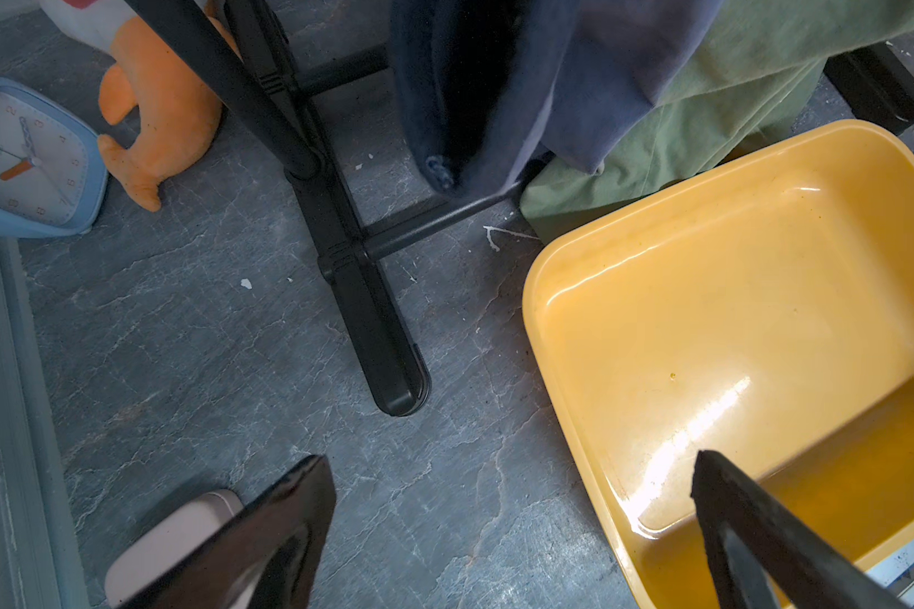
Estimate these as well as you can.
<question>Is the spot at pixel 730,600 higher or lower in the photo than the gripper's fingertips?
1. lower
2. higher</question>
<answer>1</answer>
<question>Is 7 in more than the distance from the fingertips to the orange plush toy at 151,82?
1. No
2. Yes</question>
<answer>1</answer>
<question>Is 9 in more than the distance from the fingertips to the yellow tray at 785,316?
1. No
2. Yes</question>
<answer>1</answer>
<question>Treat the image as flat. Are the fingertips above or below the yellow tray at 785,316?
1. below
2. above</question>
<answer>1</answer>
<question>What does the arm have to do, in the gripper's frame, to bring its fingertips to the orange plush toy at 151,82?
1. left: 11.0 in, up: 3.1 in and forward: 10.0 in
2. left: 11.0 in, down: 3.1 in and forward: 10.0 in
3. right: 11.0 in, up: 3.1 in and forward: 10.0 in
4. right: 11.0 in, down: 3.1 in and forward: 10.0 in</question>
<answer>1</answer>
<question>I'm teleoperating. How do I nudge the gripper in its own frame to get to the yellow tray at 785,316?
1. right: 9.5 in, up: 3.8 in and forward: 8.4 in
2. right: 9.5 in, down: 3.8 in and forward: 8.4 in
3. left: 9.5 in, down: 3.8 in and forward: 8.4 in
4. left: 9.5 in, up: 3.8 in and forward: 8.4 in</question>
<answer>2</answer>
